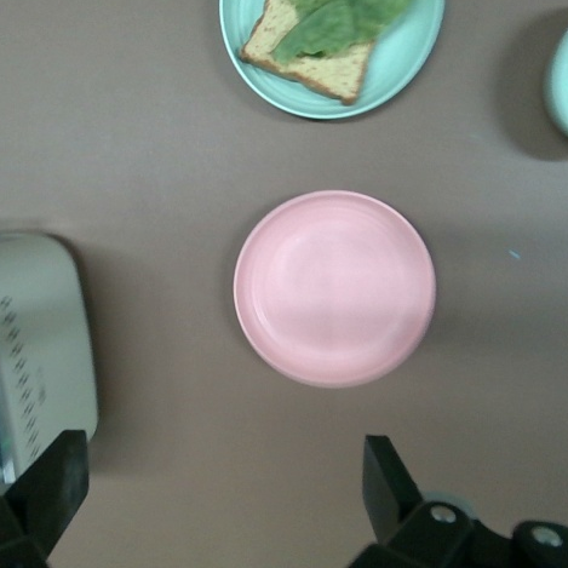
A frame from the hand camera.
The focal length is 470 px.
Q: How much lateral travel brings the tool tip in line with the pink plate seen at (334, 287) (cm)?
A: The horizontal offset in the image from the tool tip to the pink plate seen at (334, 287) is 9.2cm right.
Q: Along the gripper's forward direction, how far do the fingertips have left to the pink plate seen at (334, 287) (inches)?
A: Measured along the approach axis, the fingertips are short of the pink plate seen at (334, 287) by 13.0in.
